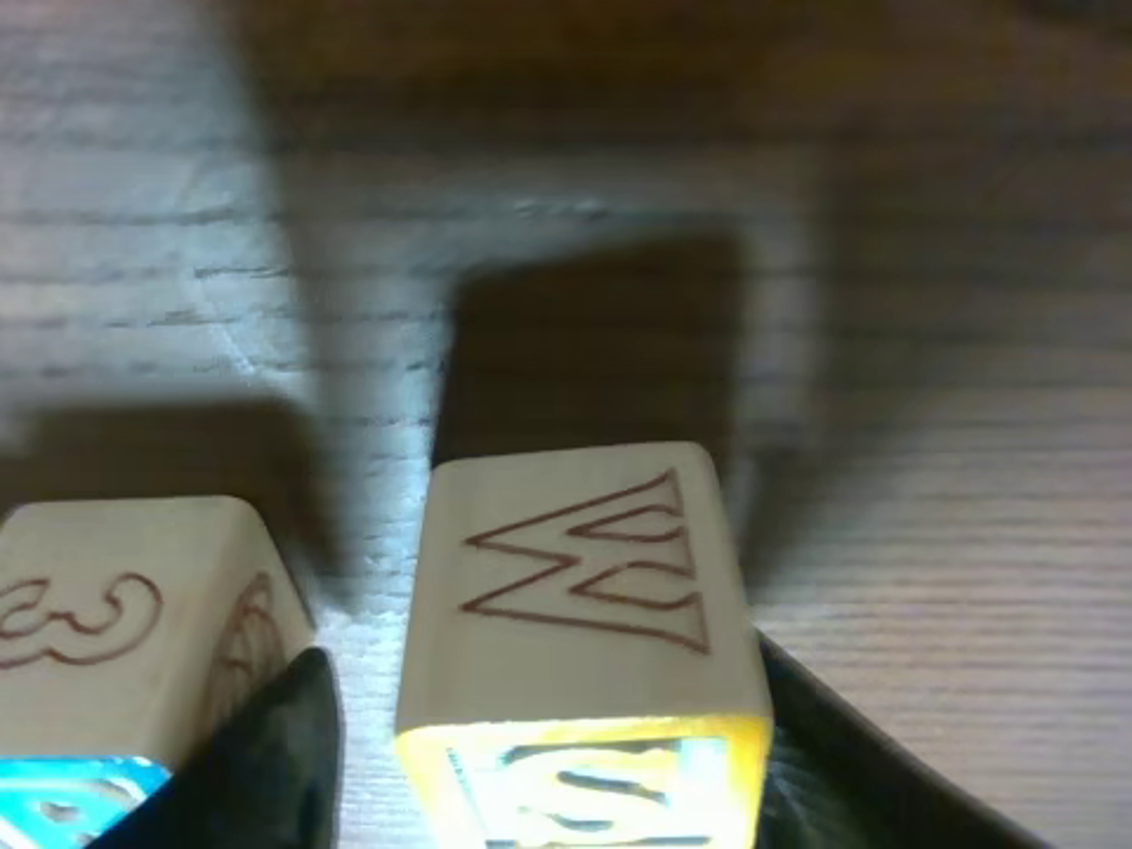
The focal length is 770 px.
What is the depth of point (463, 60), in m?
0.056
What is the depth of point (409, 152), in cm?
6.1
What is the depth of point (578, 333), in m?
0.072
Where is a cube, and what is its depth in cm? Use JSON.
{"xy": [586, 703], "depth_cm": 6.1}
